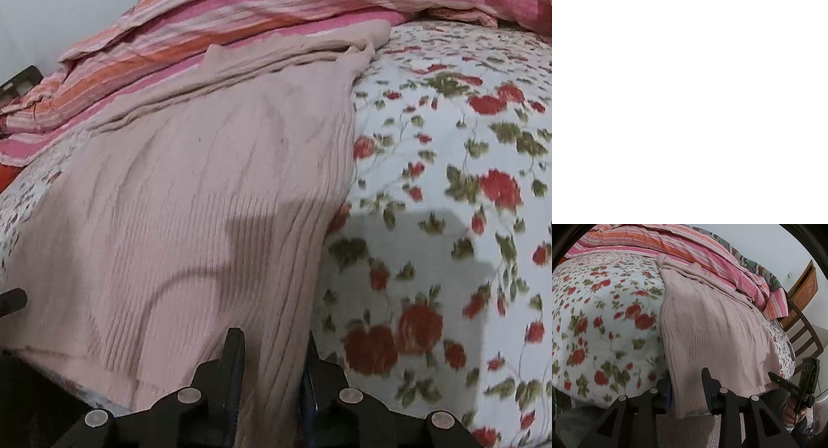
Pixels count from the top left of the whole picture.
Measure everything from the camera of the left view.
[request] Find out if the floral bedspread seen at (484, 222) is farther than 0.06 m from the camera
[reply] yes
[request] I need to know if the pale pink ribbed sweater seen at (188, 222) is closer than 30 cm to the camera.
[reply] yes
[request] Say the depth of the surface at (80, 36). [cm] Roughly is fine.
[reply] 82 cm
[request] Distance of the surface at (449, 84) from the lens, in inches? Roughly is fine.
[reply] 6 in
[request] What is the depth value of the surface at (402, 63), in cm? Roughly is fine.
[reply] 21 cm
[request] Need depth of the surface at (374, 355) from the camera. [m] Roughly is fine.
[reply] 0.10 m
